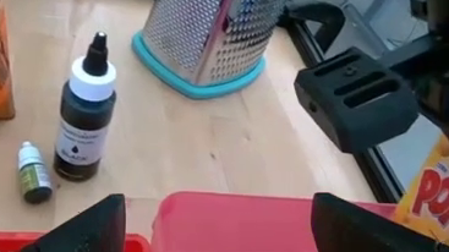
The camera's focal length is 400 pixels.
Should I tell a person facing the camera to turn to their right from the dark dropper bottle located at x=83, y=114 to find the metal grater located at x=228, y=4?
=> no
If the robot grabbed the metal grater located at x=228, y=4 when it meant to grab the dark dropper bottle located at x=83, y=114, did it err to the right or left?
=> right
